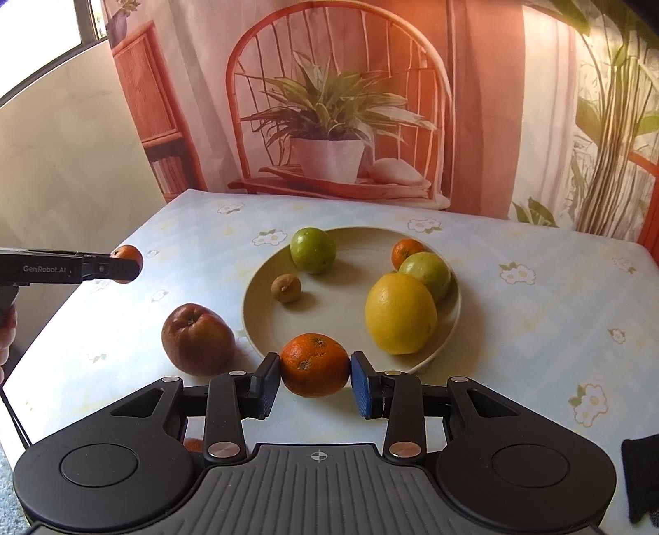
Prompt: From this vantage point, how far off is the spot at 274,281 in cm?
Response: 29.6

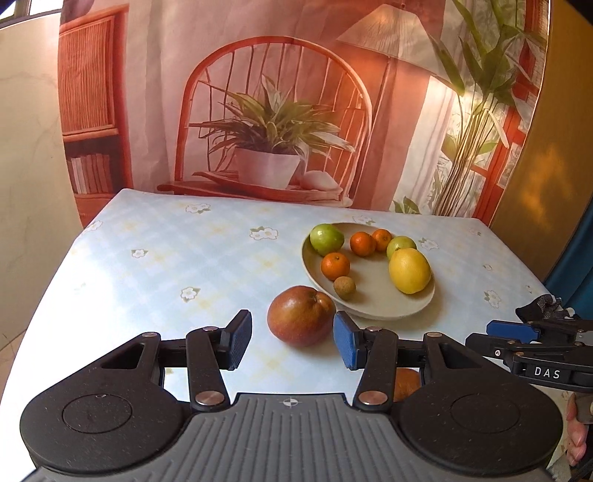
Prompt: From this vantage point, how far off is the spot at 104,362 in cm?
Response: 6.8

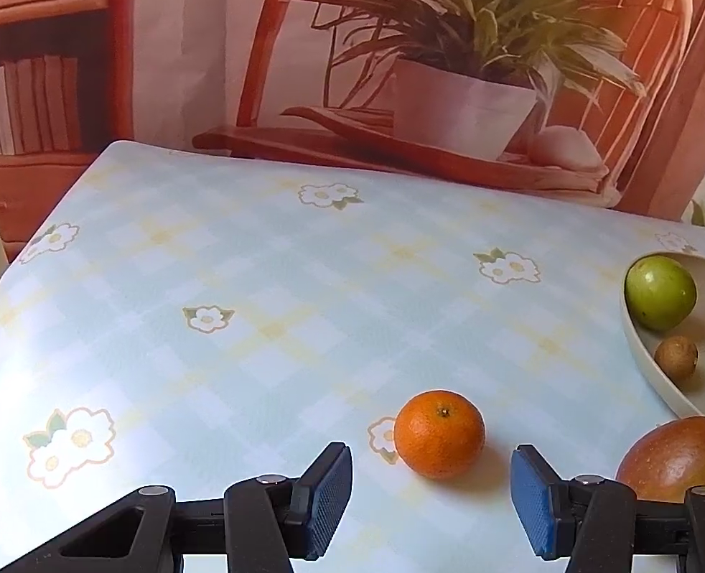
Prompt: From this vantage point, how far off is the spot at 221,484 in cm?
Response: 20.4

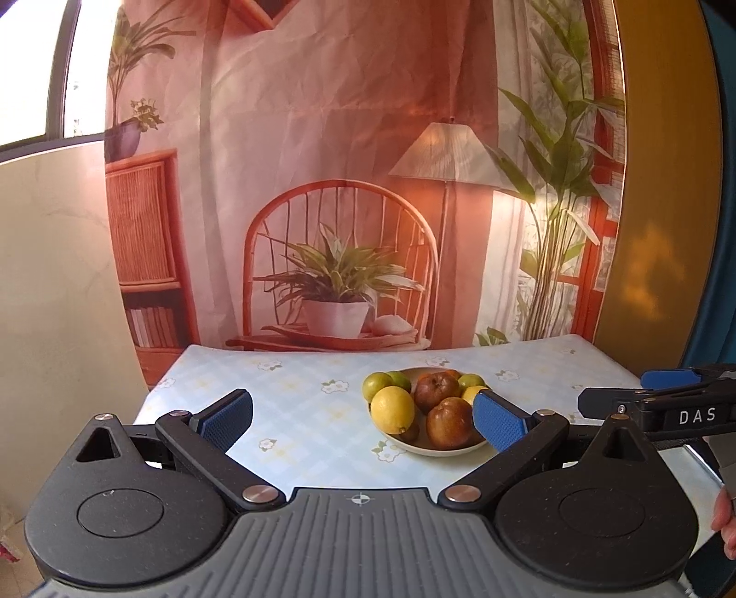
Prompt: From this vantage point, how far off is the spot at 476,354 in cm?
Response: 65.0

